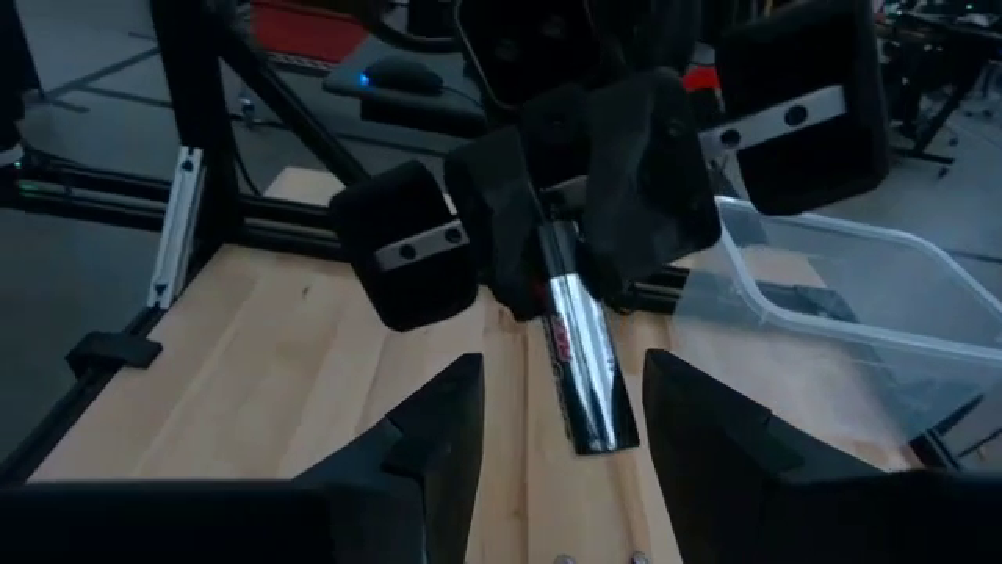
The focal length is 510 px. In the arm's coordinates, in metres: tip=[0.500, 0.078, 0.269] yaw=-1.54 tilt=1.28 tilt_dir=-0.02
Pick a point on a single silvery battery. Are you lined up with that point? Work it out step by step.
Single silvery battery: at (575, 340)
Going straight down, the gripper lands at: (554, 371)
Gap right in the picture ≈ 0.002 m
Gap up in the picture ≈ -0.001 m
Picture right, in the arm's axes = (cos(yaw), sin(yaw)) = (cos(-1.54), sin(-1.54)) = (0.031, -1.000)
Picture up, in the arm's axes = (-sin(yaw), cos(yaw)) = (1.000, 0.031)
Move = gap right * picture right + gap up * picture up = 0.002 * (0.031, -1.000) + (-0.001) * (1.000, 0.031) = (-0.001, -0.002) m
Target = tip + move = (0.500, 0.078) + (-0.001, -0.002) = (0.499, 0.076) m
Distance to move = sqrt((-0.001)^2 + (-0.002)^2) = 0.002 m
Lined up (within 0.02 m)? 0.002 < 0.02, so yes
